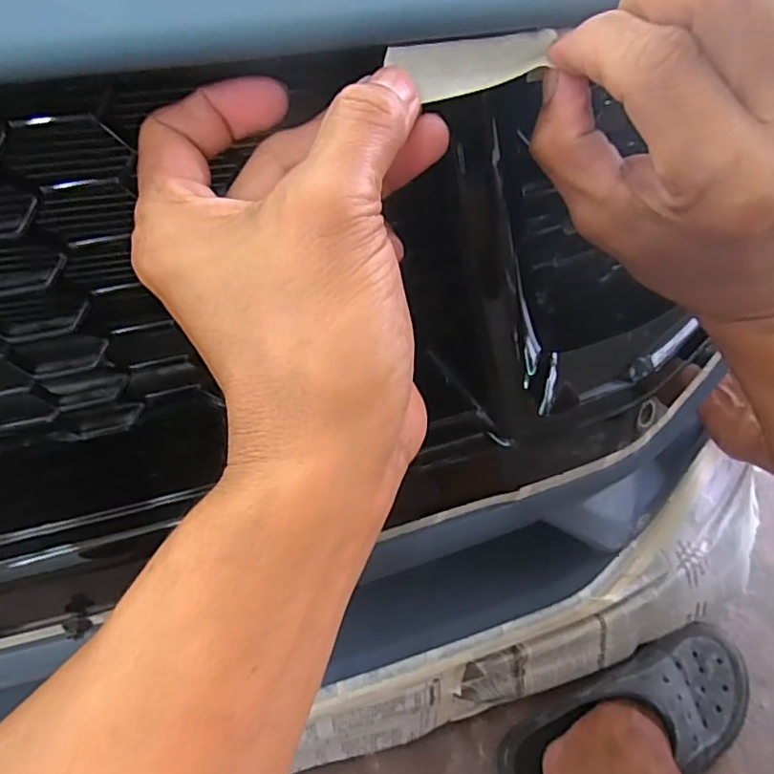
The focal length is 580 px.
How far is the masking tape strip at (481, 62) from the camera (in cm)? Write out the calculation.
Edge pixels: (383, 63), (553, 43)
Actual size ≈ 5.5 cm
Size in the image = √((553 − 383)² + (63 − 43)²) = 171 px
Distance from the camera = focal length × actual size / size in the image = 580 × 5.5 / 171 = 18.7 cm
